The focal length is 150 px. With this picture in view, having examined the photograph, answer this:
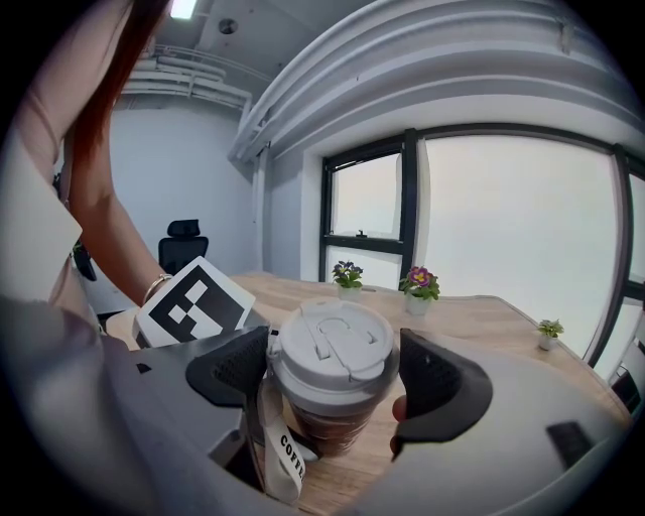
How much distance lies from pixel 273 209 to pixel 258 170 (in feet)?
1.732

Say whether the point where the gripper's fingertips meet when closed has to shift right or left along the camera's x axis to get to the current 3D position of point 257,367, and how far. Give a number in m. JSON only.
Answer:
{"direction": "left", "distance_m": 0.031}

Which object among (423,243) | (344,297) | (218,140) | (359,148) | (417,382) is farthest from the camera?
(218,140)

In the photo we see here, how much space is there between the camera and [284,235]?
1.702 metres

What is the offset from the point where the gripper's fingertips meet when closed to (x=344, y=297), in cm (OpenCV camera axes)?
(5.8, 8.7, 40.2)

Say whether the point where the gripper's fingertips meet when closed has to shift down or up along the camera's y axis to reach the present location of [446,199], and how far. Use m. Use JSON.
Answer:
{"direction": "up", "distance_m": 0.454}

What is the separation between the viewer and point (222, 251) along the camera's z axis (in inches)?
71.02

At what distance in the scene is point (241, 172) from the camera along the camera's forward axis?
1.810 metres

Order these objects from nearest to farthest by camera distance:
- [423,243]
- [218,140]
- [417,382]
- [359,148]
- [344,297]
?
[417,382] < [344,297] < [423,243] < [359,148] < [218,140]

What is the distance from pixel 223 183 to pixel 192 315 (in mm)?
2318

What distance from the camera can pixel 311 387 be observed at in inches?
2.41

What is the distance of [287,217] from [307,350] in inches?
66.52

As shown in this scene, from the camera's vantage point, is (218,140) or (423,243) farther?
(218,140)

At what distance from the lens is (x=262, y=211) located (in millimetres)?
1767

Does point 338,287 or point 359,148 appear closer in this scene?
point 338,287

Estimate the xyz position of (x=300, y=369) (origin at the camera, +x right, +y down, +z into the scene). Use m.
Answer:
(-0.014, 0.055, 0.064)

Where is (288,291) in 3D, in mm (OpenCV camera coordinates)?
(-171, 147, 621)

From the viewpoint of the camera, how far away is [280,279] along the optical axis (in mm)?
768

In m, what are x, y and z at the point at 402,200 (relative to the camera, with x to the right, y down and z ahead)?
(0.540, -0.420, 1.017)

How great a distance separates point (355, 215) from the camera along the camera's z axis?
140.5 centimetres

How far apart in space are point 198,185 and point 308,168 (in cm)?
144.1

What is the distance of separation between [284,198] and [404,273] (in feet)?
4.803

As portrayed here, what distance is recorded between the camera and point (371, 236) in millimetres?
1318

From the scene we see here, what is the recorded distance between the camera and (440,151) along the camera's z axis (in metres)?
0.809

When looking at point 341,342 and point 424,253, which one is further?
point 424,253

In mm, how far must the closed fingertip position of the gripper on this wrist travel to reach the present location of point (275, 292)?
551

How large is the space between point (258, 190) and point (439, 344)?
2.054m
